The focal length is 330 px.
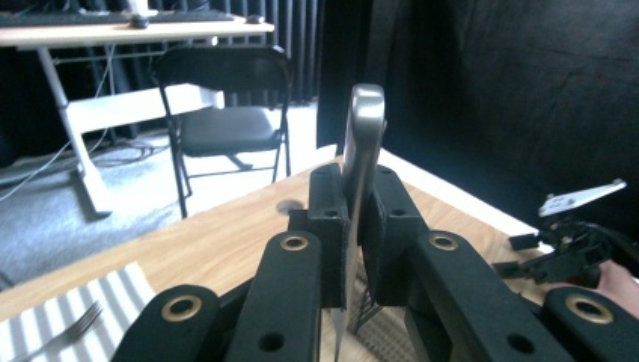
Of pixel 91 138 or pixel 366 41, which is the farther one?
pixel 91 138

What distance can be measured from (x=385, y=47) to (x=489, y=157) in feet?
2.197

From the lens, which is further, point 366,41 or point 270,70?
point 366,41

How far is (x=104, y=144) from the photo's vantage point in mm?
1900

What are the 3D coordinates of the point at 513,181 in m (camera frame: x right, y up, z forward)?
(0.765, -0.005, 1.271)

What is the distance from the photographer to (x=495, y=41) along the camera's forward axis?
116.3 centimetres

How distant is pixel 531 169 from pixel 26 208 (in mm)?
2093

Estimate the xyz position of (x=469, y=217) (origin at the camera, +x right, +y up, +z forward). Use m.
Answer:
(0.277, -0.068, 0.593)

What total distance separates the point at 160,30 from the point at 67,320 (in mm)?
1277

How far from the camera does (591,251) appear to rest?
39.4cm

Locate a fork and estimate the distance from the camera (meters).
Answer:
(71, 329), 0.366 meters

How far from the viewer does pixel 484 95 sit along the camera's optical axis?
125.0 centimetres

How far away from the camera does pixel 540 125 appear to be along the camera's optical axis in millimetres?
1140

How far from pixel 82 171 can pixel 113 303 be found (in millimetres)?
1524

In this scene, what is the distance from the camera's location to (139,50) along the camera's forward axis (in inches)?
69.30

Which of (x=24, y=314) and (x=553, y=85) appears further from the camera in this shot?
(x=553, y=85)

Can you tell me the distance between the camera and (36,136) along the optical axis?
1.690 m

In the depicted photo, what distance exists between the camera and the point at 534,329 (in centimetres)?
5.0
